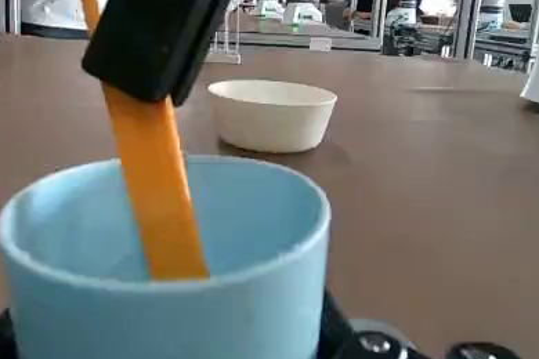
Considering the blue cup @ (169, 312) and the brush @ (154, 180), the one nearest the gripper tips turns out to be the brush.
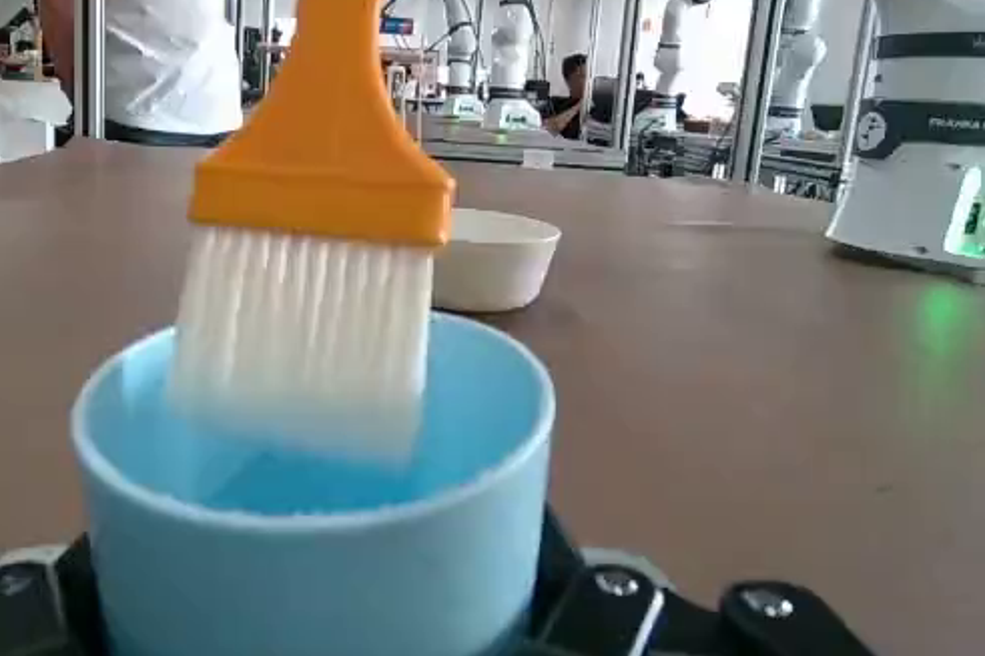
Considering the plate @ (492, 257) and the blue cup @ (315, 540), the one nearest the gripper tips turns out to be the blue cup.
